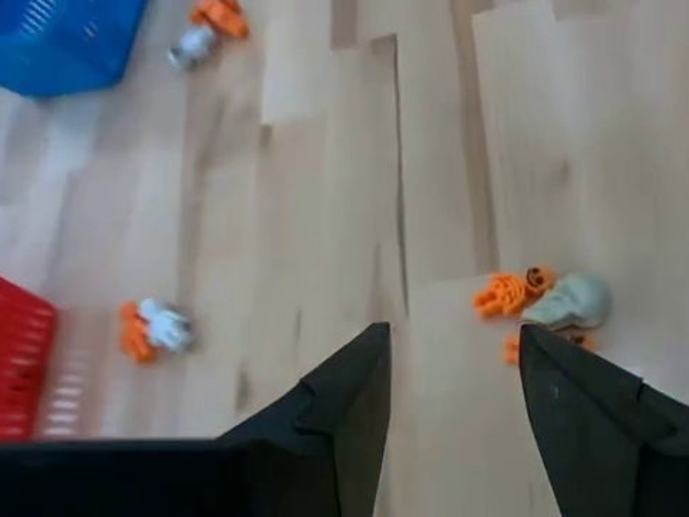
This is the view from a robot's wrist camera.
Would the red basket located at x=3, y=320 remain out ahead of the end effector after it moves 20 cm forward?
No

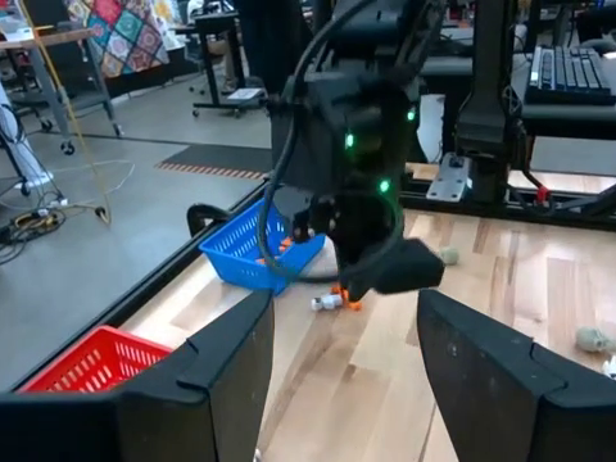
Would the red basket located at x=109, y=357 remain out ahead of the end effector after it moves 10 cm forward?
Yes

